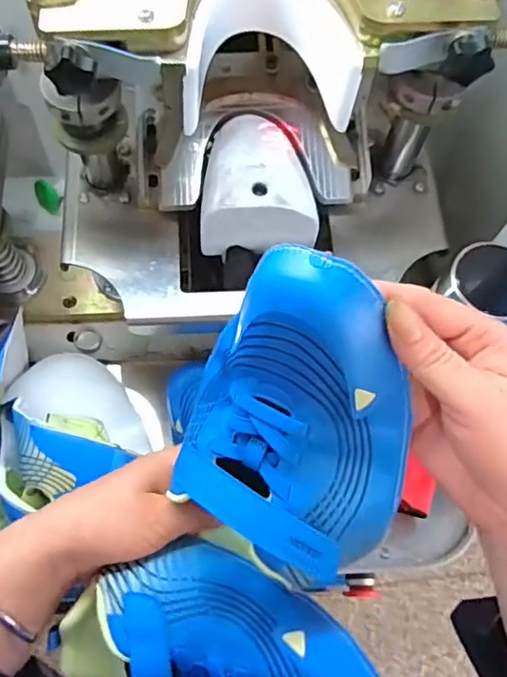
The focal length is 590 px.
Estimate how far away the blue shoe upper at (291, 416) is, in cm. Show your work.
Edges: (373, 284), (245, 541)
True size ~ 15.6 cm
Size in pixels = sqrt((373 - 245)**2 + (541 - 284)**2) = 287 px
Depth = focal length * true size / size in pixels = 590 * 15.6 / 287 = 32.1 cm
